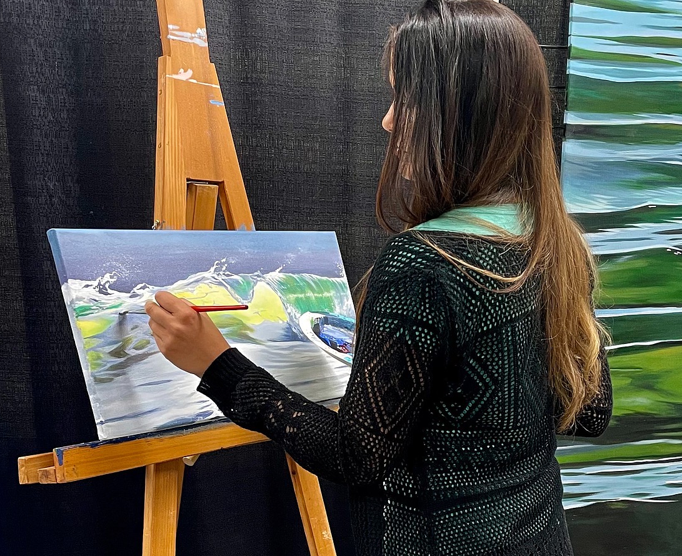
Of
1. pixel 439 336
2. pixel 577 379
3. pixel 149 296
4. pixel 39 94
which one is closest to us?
pixel 439 336

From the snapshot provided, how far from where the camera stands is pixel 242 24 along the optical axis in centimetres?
151

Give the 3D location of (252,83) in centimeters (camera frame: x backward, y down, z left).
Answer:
(-153, -49, 22)

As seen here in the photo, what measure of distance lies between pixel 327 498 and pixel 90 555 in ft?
2.04

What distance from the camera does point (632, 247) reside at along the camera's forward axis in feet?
5.31

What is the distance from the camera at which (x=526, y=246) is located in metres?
0.73

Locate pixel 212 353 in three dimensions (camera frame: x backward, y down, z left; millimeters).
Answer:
(-808, 101, 172)

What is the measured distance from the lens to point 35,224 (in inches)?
55.2

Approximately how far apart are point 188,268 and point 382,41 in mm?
912

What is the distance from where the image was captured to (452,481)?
0.72 meters

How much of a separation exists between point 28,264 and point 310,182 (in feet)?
2.33

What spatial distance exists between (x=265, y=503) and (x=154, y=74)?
3.77ft

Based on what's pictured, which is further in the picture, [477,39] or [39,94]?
[39,94]

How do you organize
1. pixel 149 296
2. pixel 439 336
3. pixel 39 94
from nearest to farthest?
pixel 439 336, pixel 149 296, pixel 39 94

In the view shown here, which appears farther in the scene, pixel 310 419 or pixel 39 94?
pixel 39 94

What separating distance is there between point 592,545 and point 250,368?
1.42 meters

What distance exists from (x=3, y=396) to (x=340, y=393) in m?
0.85

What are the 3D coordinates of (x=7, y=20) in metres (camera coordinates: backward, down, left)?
(-1.34, -0.57, 0.74)

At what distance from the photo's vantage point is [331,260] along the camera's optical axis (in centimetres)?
125

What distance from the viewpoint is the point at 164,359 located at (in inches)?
40.0

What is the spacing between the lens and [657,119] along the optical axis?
1.59 m

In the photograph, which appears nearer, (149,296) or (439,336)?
(439,336)

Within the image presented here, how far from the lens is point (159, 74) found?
3.56 ft
